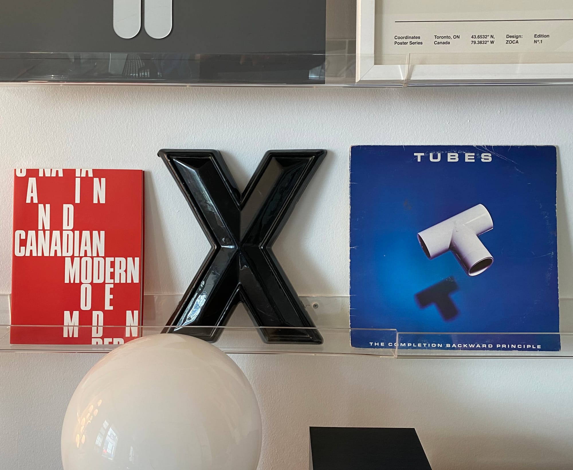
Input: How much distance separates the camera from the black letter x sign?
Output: 105.4 centimetres
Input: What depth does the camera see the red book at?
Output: 106.1 centimetres
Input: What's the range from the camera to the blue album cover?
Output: 105.8 centimetres
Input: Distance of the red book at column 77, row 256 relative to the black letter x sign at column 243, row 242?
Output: 25.4 centimetres
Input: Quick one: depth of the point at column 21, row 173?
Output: 106.2 centimetres
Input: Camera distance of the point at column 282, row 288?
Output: 105.0 centimetres
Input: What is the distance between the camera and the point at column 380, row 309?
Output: 105.5 centimetres
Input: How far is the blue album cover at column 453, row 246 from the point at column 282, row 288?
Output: 26.8 centimetres
